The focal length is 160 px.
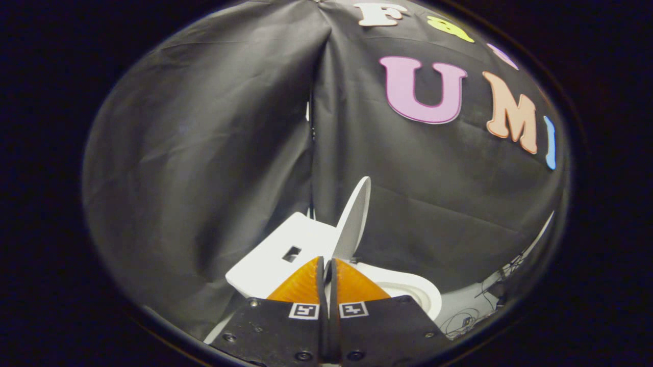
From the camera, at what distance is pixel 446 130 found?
466 millimetres

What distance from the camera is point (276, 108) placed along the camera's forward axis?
21.42 inches

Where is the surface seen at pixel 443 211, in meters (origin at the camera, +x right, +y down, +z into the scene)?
(0.477, 0.118, 0.575)

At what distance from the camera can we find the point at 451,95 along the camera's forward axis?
387mm

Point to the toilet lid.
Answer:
[353, 221]

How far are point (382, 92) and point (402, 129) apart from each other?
190mm

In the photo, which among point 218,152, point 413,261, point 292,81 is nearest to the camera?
point 218,152

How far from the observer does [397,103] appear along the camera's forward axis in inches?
19.94

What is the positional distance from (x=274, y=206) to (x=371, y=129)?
498 mm

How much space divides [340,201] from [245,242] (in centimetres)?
45.8

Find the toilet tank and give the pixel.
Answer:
[275,255]

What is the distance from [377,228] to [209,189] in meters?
0.709

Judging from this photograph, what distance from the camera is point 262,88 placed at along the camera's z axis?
0.464m

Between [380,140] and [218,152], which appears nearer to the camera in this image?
[218,152]

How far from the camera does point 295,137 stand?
66.0 cm

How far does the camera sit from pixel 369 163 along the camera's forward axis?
25.29 inches

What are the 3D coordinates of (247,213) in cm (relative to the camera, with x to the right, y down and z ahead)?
(-29.6, 10.6, 51.8)

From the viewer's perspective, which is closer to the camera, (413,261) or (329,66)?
(329,66)

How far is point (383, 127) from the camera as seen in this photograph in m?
0.569
